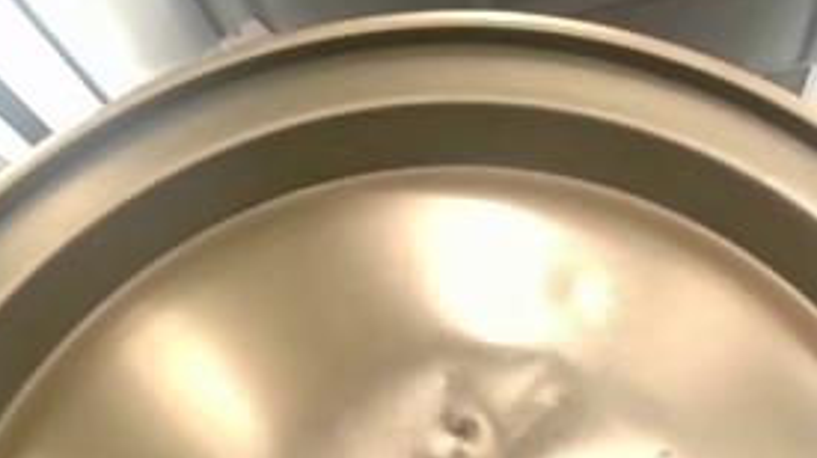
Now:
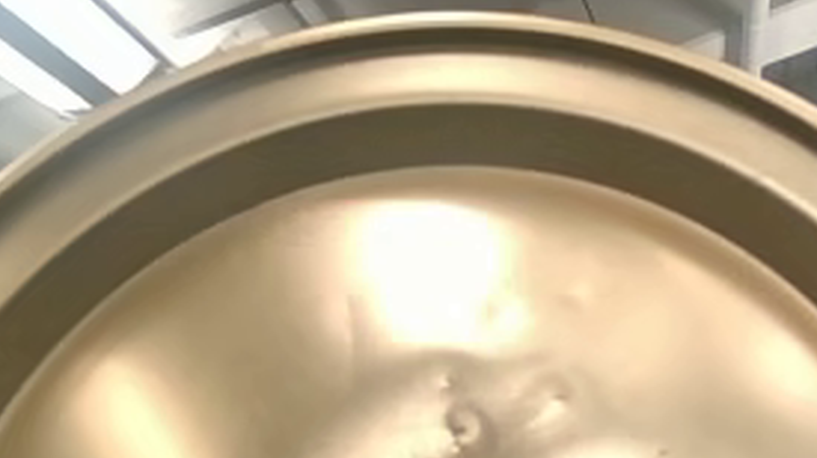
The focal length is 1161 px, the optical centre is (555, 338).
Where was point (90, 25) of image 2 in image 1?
[60, 85]
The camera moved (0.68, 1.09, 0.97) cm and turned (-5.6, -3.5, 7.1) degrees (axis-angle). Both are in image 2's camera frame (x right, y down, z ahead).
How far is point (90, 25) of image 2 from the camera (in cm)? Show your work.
In image 1: (60, 85)
Lens distortion: small
With the camera's turn undone = (60, 85) rotated by (5.6, 3.5, -7.1) degrees = (97, 31)
Shift in x = 97 - 90 = 7 px, too small to triangulate
Depth ≈ 221.7 cm
